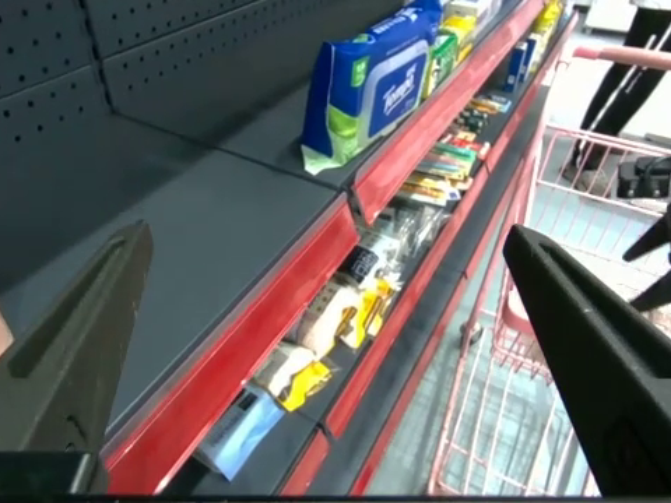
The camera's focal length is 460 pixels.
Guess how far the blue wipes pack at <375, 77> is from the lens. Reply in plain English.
Looking through the camera, the blue wipes pack at <375, 77> is about 39.3 centimetres away.
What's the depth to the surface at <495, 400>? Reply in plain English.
The camera sees the surface at <495, 400> at a depth of 129.6 centimetres.
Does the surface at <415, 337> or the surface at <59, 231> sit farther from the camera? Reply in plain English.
Comparing the surface at <415, 337> with the surface at <59, 231>, the object at greater depth is the surface at <415, 337>.
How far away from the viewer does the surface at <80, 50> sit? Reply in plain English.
From where the picture was taken, the surface at <80, 50> is about 47.0 centimetres away.
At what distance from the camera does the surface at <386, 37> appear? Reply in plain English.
Seen from the camera, the surface at <386, 37> lies at a depth of 39.6 centimetres.
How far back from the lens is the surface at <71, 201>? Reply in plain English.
The camera sees the surface at <71, 201> at a depth of 38.0 centimetres.
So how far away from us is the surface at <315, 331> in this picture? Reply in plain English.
Looking through the camera, the surface at <315, 331> is about 76.1 centimetres away.
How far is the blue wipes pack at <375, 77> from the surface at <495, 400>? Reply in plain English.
As the crow flies, the blue wipes pack at <375, 77> to the surface at <495, 400> is 113.6 centimetres.
